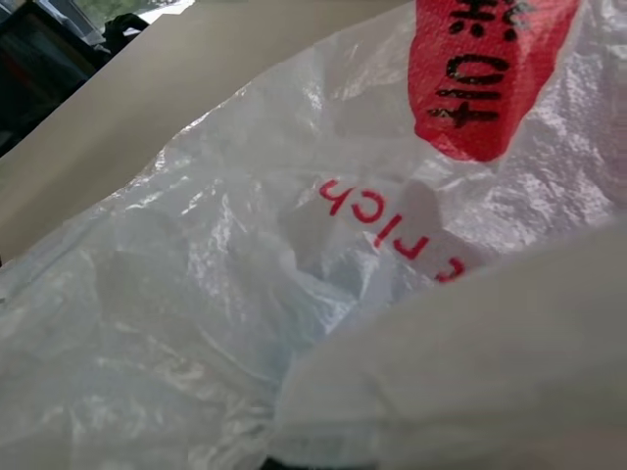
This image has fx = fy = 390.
Question: From where this photo was taken, how far away is the spot at (355, 343) (inches)?
Answer: 5

Question: Could you tell me how far apart the spot at (437, 392) and the spot at (604, 303) really are (inches)?
Answer: 2

Question: the camera and the spot at (604, 303) more than 2.7 inches apart? True or false?
Answer: True

Question: Now find how far the spot at (562, 429) is from the spot at (526, 249). In inches, please.
Answer: 2

Question: Find the depth of the spot at (499, 280). In inches, please.
Answer: 5

Question: Depth estimate for the spot at (526, 249), please. In inches, please.
Answer: 5

Question: camera to the spot at (425, 383) distance pls
In inches, please.
Answer: 5

